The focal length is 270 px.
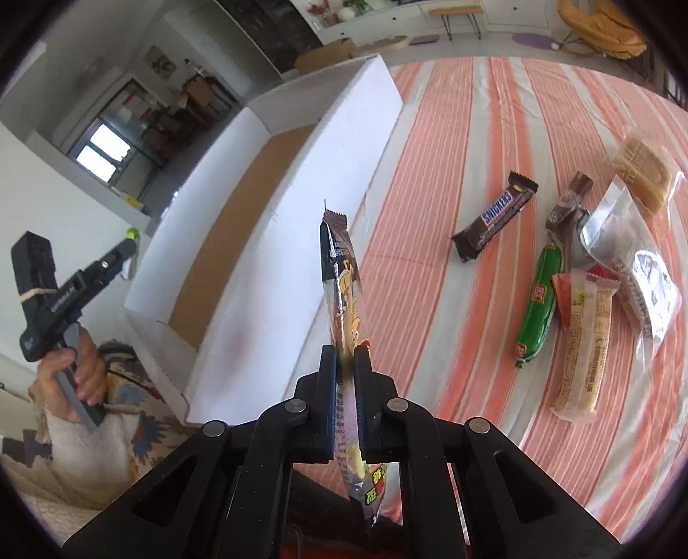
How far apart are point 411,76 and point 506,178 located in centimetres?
33.3

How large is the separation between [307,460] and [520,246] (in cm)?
21.8

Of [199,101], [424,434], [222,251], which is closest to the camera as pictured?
[424,434]

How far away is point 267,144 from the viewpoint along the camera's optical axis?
1.619ft

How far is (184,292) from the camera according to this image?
1.395ft

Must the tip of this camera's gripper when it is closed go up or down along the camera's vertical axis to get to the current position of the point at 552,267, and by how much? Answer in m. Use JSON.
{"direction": "up", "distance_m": 0.049}

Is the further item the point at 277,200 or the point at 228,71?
the point at 228,71

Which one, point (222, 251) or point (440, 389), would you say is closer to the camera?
point (440, 389)

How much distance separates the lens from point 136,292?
0.366 meters

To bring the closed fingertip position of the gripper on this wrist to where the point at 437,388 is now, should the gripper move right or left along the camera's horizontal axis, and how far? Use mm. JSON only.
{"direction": "right", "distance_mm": 70}

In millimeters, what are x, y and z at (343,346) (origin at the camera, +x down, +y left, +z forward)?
(26, -1, 108)

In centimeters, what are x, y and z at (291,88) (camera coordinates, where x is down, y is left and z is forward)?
(-35.8, 8.9, 38.1)

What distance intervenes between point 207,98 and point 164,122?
923 millimetres

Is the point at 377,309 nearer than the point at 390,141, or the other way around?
the point at 377,309

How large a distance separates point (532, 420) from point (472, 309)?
3.92 inches

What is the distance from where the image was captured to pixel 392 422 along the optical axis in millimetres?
69

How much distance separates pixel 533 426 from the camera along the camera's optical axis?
128 millimetres

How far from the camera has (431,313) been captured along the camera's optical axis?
0.663ft

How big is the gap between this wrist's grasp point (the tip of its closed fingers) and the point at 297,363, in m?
0.132

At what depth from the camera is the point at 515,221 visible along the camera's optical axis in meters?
0.195

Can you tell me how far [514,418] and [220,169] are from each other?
0.587 m

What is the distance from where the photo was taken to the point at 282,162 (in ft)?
1.377

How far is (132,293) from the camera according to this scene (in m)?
0.356

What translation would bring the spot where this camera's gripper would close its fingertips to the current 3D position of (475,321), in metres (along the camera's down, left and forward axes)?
(-0.008, -0.101, 0.053)

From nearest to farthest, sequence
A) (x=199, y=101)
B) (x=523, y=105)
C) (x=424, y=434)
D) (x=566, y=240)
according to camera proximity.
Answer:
(x=424, y=434) → (x=566, y=240) → (x=523, y=105) → (x=199, y=101)

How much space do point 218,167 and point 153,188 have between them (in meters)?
4.087

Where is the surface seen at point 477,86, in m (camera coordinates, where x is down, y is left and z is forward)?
(-0.312, -0.215, 0.288)
